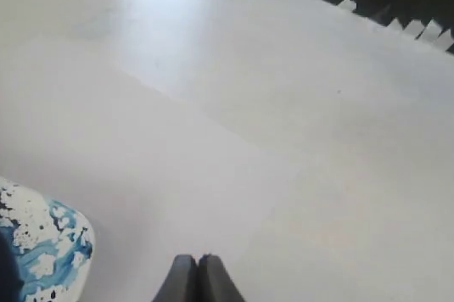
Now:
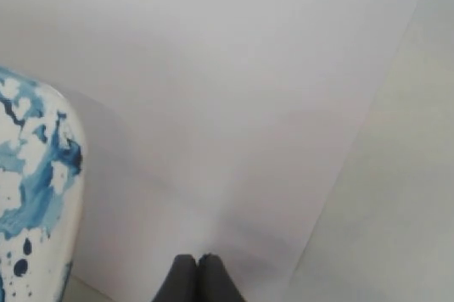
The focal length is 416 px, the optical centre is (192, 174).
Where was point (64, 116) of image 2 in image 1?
[86, 229]
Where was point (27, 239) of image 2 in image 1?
[54, 290]
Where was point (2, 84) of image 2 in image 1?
[56, 209]
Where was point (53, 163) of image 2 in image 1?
[75, 252]
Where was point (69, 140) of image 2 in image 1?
[86, 241]
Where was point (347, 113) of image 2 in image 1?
[237, 248]
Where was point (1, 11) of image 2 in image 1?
[50, 166]
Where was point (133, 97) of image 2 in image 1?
[119, 224]
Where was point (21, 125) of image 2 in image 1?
[61, 231]
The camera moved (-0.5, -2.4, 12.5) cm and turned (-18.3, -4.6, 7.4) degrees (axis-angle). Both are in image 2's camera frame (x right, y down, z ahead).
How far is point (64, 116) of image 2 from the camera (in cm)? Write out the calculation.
Match in image 1: (86, 229)
Lens distortion: small
Corrected for the turn = (86, 229) rotated by (18.3, 4.6, -7.4) degrees = (120, 106)
Shift in x = 120 − 64 = 56 px
Pixels from centre = 120 − 192 = -72 px
Depth = (focal length × move right − pixels from centre × move ahead) / shift = (416 × (-0.5) − (-72) × 12.5) / 56 = (-208 − (-900)) / 56 = 692 / 56 = 12.4 cm
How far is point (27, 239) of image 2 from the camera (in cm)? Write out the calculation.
Match in image 1: (54, 290)
Lens distortion: small
Corrected for the turn = (54, 290) rotated by (18.3, 4.6, -7.4) degrees = (102, 167)
Shift in x = 102 − 27 = 75 px
Pixels from centre = 102 − 192 = -90 px
Depth = (focal length × move right − pixels from centre × move ahead) / shift = (416 × (-0.5) − (-90) × 12.5) / 75 = (-208 − (-1125)) / 75 = 917 / 75 = 12.2 cm
